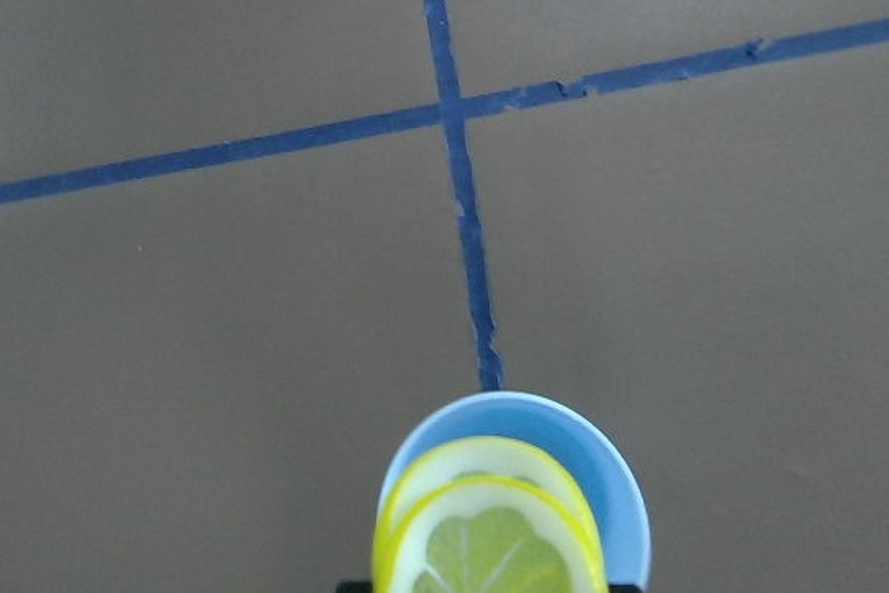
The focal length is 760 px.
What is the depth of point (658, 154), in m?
0.315
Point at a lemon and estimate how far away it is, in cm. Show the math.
Pixel: (485, 543)
Endpoints: (390, 542), (588, 542)
Span in the image = 588 − 390 = 198 px
Physical span ≈ 3.9 cm
Distance from the camera = focal length × physical span ÷ span in the image = 760 × 3.9 ÷ 198 = 15.0 cm
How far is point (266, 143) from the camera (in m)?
0.347
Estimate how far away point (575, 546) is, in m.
0.147
